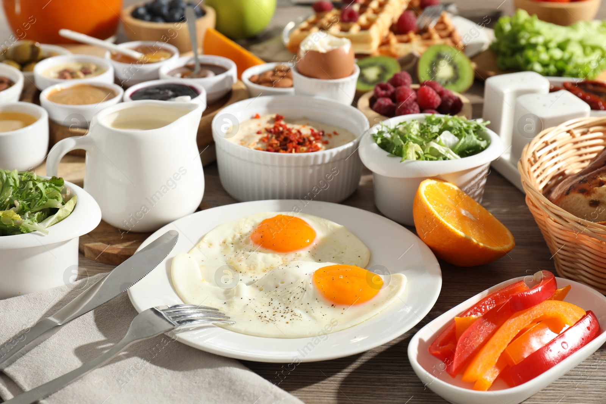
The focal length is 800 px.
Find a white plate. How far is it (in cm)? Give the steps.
Position in the image: (330, 345)
Edges: (128, 291), (441, 281)
Apparent span = √((441 - 128)² + (291 - 281)²) = 313 px
True span ≈ 23.9 cm
Distance = focal length × true span / apparent span = 800 × 23.9 / 313 = 61.1 cm
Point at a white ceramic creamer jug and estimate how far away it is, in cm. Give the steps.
Position in the image: (141, 163)
Edges: (47, 158), (201, 165)
Apparent span = √((201 - 47)² + (165 - 158)²) = 154 px
True span ≈ 13.1 cm
Distance = focal length × true span / apparent span = 800 × 13.1 / 154 = 68.1 cm
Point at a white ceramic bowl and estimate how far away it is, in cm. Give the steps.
Position in the image: (289, 167)
Edges: (217, 155), (356, 151)
Apparent span = √((356 - 217)² + (155 - 151)²) = 139 px
True span ≈ 13.0 cm
Distance = focal length × true span / apparent span = 800 × 13.0 / 139 = 74.8 cm
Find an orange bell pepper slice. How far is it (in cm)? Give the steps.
Position in the image: (507, 335)
Edges: (461, 378), (566, 302)
Apparent span = √((566 - 461)² + (378 - 302)²) = 130 px
True span ≈ 9.0 cm
Distance = focal length × true span / apparent span = 800 × 9.0 / 130 = 55.4 cm
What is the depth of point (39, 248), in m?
0.60
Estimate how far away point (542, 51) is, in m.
0.97
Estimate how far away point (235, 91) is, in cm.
89.3
